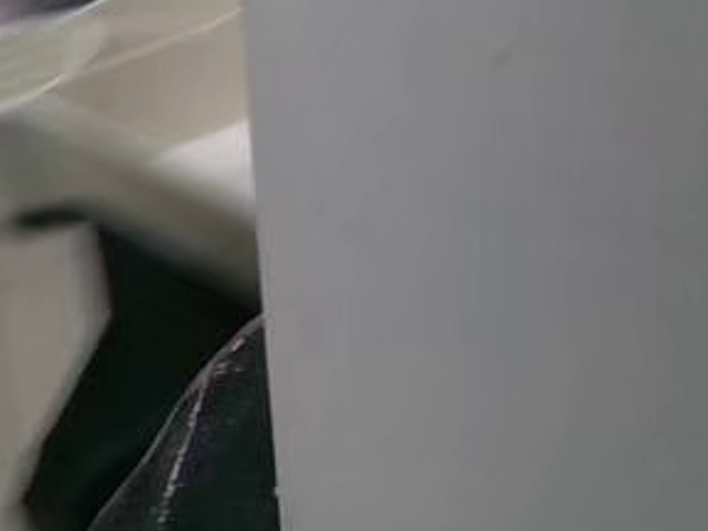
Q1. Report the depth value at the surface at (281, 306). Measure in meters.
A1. It's roughly 0.058 meters from the lens.

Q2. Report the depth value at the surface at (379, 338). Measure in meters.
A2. It's roughly 0.055 meters from the lens.

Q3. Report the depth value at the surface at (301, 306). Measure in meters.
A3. It's roughly 0.057 meters from the lens.

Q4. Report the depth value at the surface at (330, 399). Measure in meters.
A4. It's roughly 0.056 meters from the lens.

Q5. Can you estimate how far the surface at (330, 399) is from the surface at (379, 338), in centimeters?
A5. Best guess: 0.5 centimeters.

